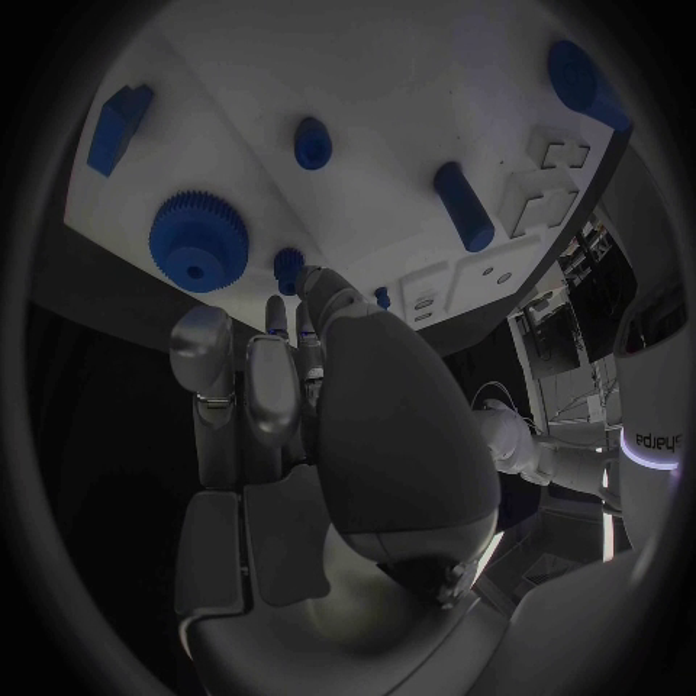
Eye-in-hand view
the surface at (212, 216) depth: 7.6cm.
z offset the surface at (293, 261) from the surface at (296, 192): 4.5cm.
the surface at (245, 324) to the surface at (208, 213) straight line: 13.1cm.
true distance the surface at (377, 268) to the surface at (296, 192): 10.2cm.
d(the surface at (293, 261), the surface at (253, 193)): 4.6cm.
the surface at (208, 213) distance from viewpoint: 7.4cm.
